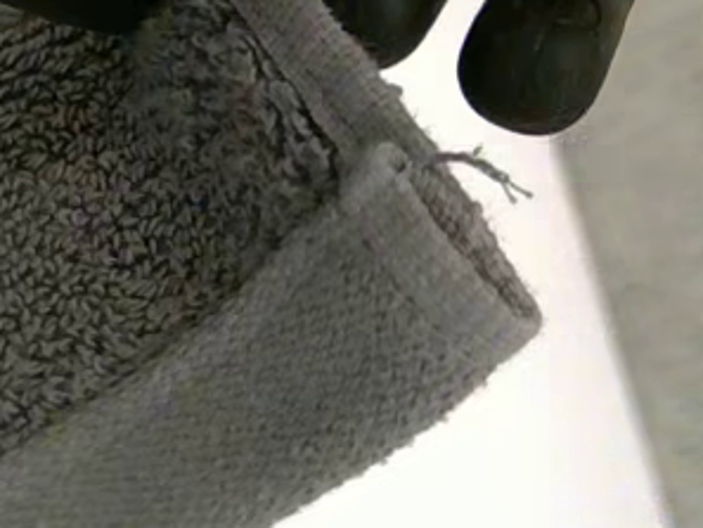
For this image, determine the depth of the point at <671, 349>.
Answer: ~57.0 centimeters.
How far does the point at <536, 176> lie from the point of view of this shot?
Answer: ~54.2 centimeters.
how far is the point at <671, 349> from the point at <484, 441> in real life
Answer: ~17.9 centimeters.
Give me the depth of the point at <533, 202>.
Answer: ~53.3 centimeters.
What's the range from the camera to the point at <484, 458>?
Answer: ~44.2 centimeters.
Report the point-to-point distance between the point at <533, 202> and the point at <484, 458>.
Answer: ~15.7 centimeters.
